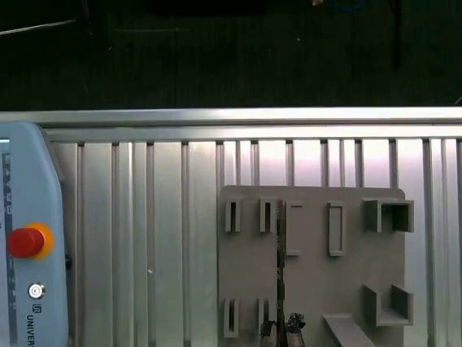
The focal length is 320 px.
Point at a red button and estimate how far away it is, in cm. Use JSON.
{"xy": [26, 242], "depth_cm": 29.8}
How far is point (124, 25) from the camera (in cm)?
119.1
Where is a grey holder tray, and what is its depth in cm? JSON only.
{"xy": [344, 276], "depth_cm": 35.7}
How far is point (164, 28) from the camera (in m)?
1.193
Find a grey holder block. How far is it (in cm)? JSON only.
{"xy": [396, 314], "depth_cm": 33.4}
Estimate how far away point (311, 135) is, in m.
0.367
